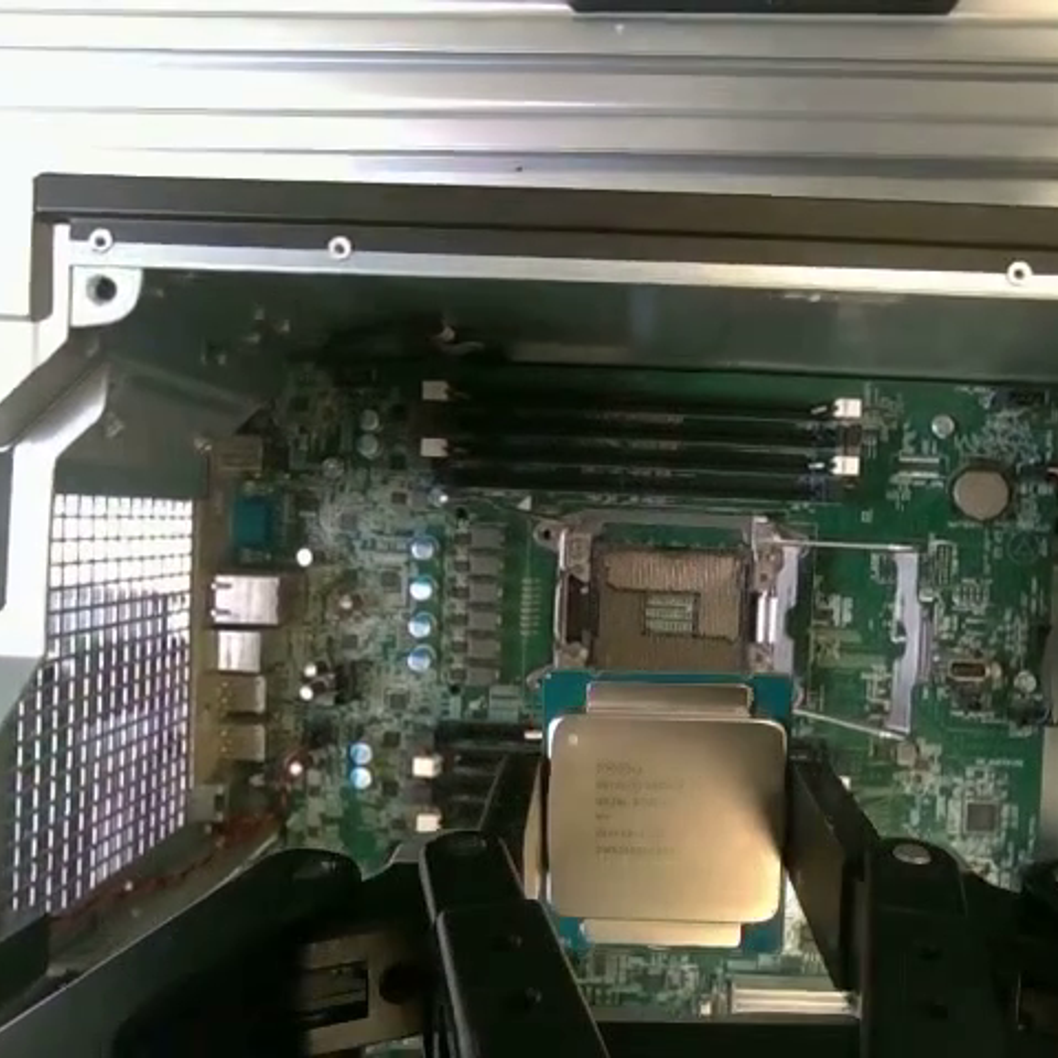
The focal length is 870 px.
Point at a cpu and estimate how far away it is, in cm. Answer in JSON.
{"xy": [666, 818], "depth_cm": 14.0}
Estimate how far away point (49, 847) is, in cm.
20.6
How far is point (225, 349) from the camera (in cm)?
25.1
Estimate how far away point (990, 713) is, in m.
0.328
